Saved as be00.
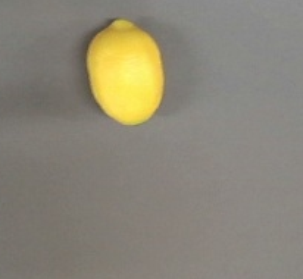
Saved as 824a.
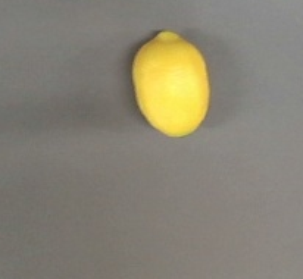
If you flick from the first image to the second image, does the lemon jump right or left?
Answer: Right.
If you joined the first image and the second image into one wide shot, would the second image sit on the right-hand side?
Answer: No.
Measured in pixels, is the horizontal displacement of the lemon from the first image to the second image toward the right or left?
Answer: Right.
